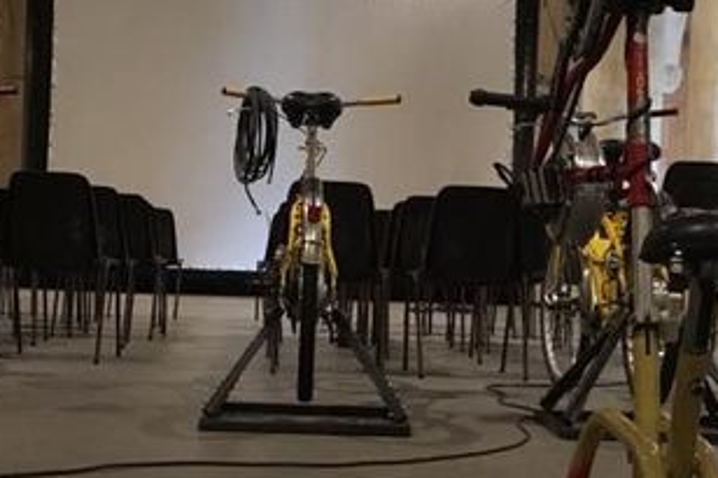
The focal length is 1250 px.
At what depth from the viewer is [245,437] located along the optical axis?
11.9ft

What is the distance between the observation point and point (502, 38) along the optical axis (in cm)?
987

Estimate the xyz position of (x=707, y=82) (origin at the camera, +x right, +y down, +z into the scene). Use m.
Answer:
(2.59, -1.16, 9.21)

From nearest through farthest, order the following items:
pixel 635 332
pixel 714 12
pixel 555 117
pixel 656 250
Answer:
pixel 656 250 < pixel 635 332 < pixel 555 117 < pixel 714 12

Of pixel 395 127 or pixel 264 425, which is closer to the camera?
pixel 264 425

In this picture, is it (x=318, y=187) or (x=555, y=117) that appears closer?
(x=555, y=117)

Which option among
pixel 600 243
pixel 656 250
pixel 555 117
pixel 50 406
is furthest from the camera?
pixel 600 243

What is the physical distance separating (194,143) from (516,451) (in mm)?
6700

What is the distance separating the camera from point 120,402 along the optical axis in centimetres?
424

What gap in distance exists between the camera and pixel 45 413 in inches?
155

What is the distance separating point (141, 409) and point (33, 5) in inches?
244

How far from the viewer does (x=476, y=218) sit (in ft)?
17.4

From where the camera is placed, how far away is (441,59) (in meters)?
9.90

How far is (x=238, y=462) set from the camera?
127 inches

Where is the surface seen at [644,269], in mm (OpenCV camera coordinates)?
(405, 43, 1772)

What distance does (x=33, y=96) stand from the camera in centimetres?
967

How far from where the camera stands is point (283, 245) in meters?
4.97

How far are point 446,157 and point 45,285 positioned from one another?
4.35 metres

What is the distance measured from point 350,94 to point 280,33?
0.74 m

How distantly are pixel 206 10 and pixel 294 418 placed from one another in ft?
21.6

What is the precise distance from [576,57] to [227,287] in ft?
25.7

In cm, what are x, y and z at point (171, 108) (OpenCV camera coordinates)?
(-149, -104, 989)

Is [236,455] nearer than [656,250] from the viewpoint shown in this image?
No
